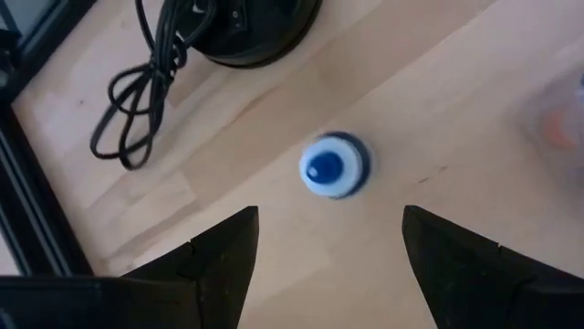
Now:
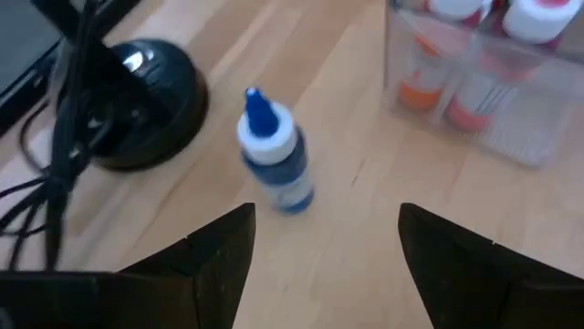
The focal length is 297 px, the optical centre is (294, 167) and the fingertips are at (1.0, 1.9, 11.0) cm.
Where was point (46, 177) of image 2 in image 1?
[152, 68]
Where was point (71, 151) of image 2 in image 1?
[171, 44]
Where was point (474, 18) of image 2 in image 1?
out of view
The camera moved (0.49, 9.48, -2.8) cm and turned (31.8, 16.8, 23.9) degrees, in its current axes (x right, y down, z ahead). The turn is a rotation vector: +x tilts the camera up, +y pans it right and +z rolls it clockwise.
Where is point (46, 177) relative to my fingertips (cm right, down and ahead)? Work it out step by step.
In image 1: (152, 68)
Lens distortion: small
Corrected for the turn = (152, 68) rotated by (-31.8, -16.8, -23.9) degrees = (17, 338)
Disparity in y = 338 - 177 = 161 px
Pixels from centre = 338 - 167 = 171 px
Depth = (focal length * move down - pixels from centre * move ahead) / disparity = (297 * 9.48 - 171 * (-2.8)) / 161 = (2815.56 - (-478.8)) / 161 = 3294.36 / 161 = 20.5 cm
Right of the camera: about -17.4 cm
Down from the camera: about 0.7 cm
From the fingertips = (right, down, depth) - fingertips = (-17.4, 0.7, 20.5) - (1.0, 1.9, 11.0) = (-18.4, -1.2, 9.5) cm
Is that point where the fingertips would close? no
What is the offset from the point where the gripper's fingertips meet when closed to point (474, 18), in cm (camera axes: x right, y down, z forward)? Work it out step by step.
In image 1: out of view, so can't triangulate
Estimated depth: about 16.5 cm
Right of the camera: about 10.1 cm
Down from the camera: about -8.4 cm
From the fingertips = (right, down, depth) - fingertips = (10.1, -8.4, 16.5) - (1.0, 1.9, 11.0) = (9.1, -10.3, 5.5) cm
Is that point where the fingertips would close? no
